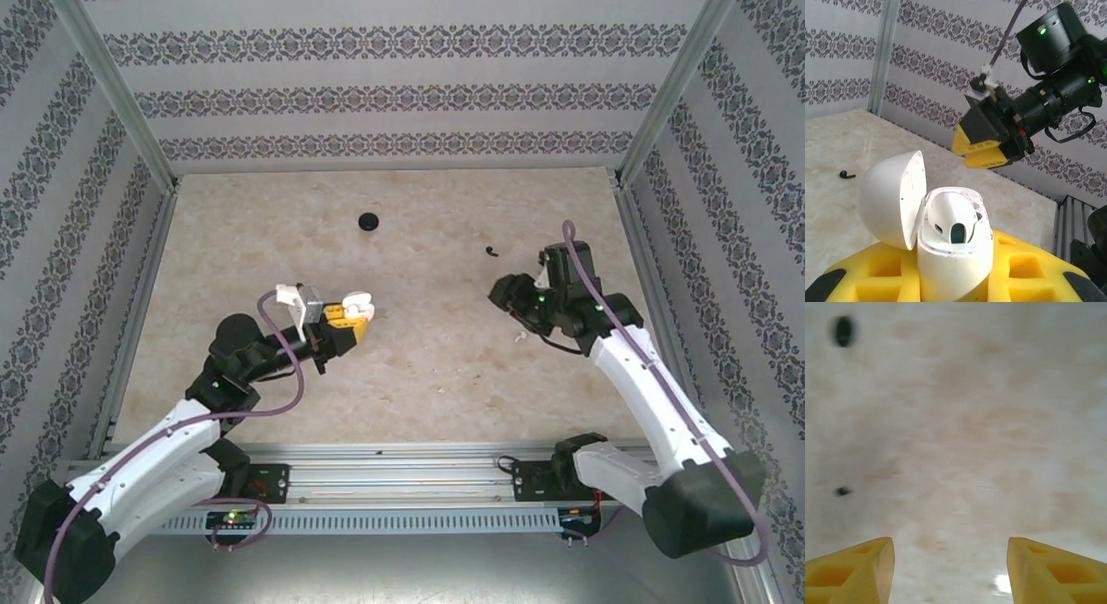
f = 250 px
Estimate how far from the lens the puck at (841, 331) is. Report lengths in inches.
16.1
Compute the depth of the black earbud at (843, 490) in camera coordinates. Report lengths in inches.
17.2
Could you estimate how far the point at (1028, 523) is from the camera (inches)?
9.9
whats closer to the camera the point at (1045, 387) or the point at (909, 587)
point at (1045, 387)
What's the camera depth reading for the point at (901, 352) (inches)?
13.5
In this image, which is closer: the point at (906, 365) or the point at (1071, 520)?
point at (1071, 520)
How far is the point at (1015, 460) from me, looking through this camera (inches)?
10.1
